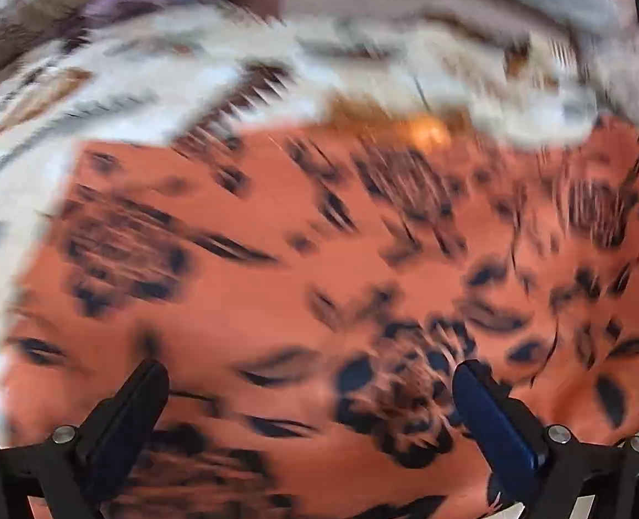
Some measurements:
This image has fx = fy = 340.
The z-distance from the camera to point (366, 251) is 16.5 centimeters.
In this image, the depth of point (419, 184) is roughly 20.4 centimeters.
In the real scene, point (136, 231) and point (55, 345) are separated by 7.2 centimeters, point to point.
Point (161, 106) sits 27.6 centimeters from the camera.
Comparing how far point (169, 468) and point (454, 6) are from the camera, the farther is point (454, 6).
The distance between the lens and point (55, 345) is 11.3 centimeters.
The depth of point (136, 231) is 15.7 centimeters.
